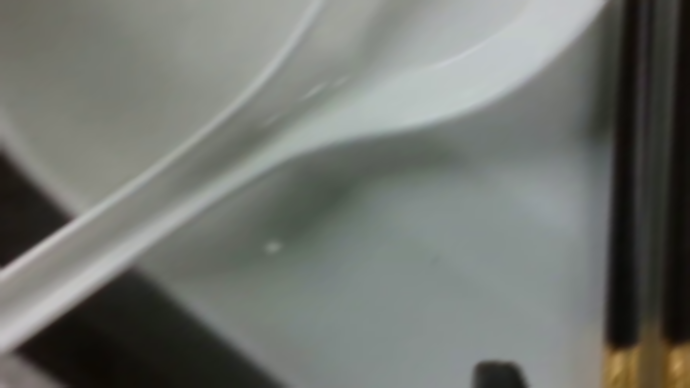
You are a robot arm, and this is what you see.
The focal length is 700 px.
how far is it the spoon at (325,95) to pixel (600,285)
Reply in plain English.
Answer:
Straight line: 0.085 meters.
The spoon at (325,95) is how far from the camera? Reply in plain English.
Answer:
About 0.174 meters.
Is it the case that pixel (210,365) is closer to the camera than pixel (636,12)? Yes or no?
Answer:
no
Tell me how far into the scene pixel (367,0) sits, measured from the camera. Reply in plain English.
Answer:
It's 0.168 meters away.
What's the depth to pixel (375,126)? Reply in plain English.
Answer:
Approximately 0.173 meters.
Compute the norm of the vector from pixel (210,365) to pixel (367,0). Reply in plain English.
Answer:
That's roughly 0.103 meters.
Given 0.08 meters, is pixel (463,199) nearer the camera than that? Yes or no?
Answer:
no
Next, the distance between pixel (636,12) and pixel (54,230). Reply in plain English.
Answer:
It's about 0.153 meters.
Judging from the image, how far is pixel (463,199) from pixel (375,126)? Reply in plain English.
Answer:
Looks like 0.029 meters.
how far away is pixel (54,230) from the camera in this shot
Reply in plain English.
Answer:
0.188 meters, roughly.
